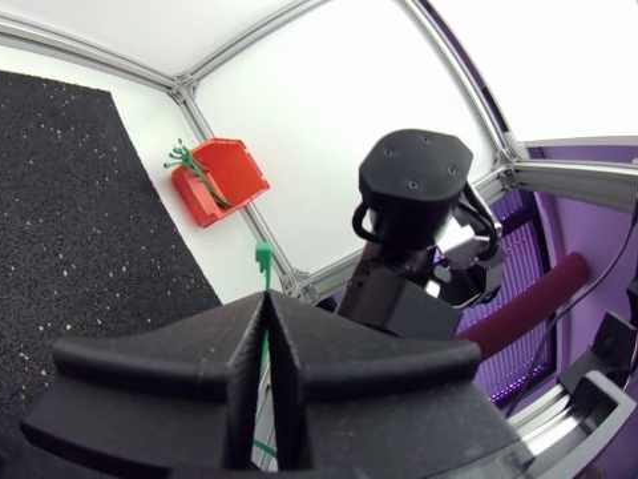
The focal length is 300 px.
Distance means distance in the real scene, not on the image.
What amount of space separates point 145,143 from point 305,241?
20.35 inches

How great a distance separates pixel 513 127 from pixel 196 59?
3.031 feet

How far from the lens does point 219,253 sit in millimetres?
605

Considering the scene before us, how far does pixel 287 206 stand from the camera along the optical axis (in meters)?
0.86

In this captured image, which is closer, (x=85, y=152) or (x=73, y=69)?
(x=85, y=152)

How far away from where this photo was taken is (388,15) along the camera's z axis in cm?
69.5

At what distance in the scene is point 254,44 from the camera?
739 millimetres

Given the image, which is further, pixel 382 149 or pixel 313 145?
pixel 313 145

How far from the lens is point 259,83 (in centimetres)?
77.0

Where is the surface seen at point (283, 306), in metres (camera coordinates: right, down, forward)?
(-0.010, 0.019, 0.084)

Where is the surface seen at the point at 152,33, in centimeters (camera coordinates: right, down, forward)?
(-35.9, -46.7, 48.7)

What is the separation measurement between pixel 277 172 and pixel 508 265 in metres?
2.62

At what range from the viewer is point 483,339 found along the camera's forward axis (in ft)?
6.61

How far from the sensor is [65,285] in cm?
22.2

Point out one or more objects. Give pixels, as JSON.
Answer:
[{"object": "red box", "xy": [219, 180]}]

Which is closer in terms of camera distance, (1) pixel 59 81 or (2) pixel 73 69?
(1) pixel 59 81

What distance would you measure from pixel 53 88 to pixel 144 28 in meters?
0.29

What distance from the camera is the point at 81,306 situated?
23.2 cm
